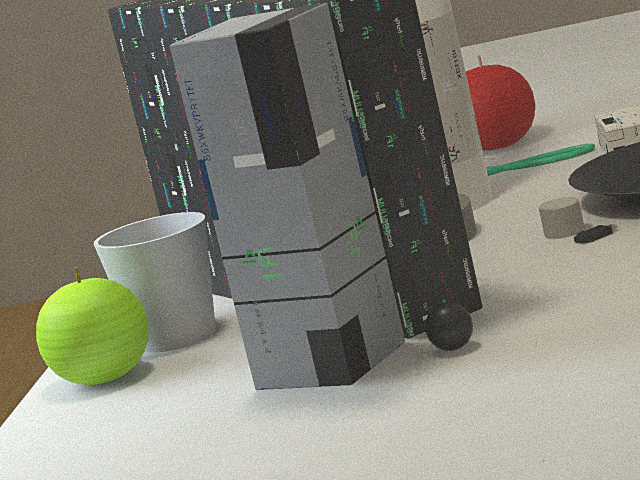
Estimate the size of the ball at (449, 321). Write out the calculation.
True size ~ 2.8 cm
Edge pixels: (449, 303), (449, 350)
Size in the image = 350 - 303 = 47 px
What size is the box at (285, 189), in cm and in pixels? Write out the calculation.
True size ~ 22.4 cm
Edge pixels: (246, 16), (331, 385)
Size in the image = sqrt((331 - 246)**2 + (385 - 16)**2) = 379 px
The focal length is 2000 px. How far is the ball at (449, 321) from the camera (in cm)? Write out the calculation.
Distance from the camera = focal length * true size / size in the image = 2000 * 2.8 / 47 = 119.1 cm
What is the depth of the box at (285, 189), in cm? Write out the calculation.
Distance from the camera = focal length * true size / size in the image = 2000 * 22.4 / 379 = 118.2 cm
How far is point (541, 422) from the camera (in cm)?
103.3
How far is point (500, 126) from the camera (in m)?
1.688
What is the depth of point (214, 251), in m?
1.431
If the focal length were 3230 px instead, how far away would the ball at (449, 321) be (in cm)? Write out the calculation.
Distance from the camera = focal length * true size / size in the image = 3230 * 2.8 / 47 = 192.4 cm
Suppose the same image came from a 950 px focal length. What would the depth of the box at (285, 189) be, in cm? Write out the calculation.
Distance from the camera = focal length * true size / size in the image = 950 * 22.4 / 379 = 56.1 cm
